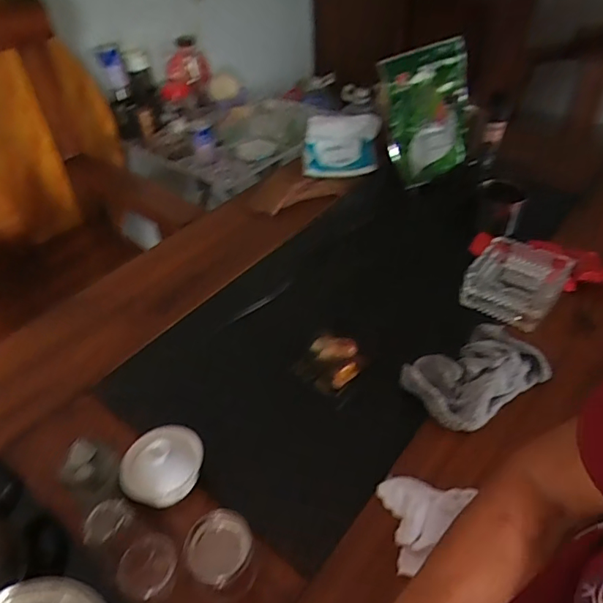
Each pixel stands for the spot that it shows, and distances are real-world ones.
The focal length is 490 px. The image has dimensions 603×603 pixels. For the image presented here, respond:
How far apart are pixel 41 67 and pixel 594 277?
1309 mm

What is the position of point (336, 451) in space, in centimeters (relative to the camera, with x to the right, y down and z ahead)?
(4.6, 19.7, 63.9)

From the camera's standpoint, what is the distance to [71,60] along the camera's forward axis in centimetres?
139.6

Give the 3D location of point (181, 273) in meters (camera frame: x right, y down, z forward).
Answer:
(-0.203, -0.048, 0.829)

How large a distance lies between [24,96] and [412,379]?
1.235 metres

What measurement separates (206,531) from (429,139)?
86.1 centimetres

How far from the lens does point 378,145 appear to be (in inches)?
40.77

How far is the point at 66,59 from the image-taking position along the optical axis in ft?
4.571

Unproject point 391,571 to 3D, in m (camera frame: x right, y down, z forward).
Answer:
(0.091, 0.271, 0.489)

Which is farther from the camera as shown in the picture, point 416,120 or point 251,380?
point 416,120

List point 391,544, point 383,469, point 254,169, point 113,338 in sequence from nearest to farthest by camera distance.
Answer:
point 391,544
point 383,469
point 113,338
point 254,169

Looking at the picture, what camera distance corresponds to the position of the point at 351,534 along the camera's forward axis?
1.714ft

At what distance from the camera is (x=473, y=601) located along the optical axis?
0.328 m

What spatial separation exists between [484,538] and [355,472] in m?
0.306

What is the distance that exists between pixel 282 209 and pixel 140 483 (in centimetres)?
60.5

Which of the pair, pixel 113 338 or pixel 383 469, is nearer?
pixel 383 469

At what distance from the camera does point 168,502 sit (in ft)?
1.739

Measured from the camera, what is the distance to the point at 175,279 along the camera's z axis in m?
0.829

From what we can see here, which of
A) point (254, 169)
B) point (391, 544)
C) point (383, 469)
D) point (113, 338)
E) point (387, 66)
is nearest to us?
point (391, 544)

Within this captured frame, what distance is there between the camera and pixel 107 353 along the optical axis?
2.434ft

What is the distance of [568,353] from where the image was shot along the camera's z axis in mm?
691

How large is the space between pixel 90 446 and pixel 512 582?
415mm
